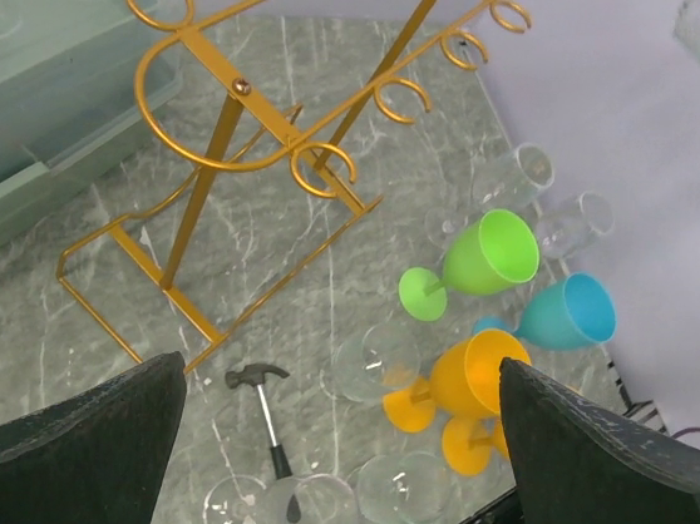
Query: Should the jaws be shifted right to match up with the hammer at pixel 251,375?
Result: no
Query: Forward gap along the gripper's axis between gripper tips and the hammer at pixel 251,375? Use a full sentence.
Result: For the fingertips to be even with the hammer at pixel 251,375, the arm must advance 21.5 centimeters.
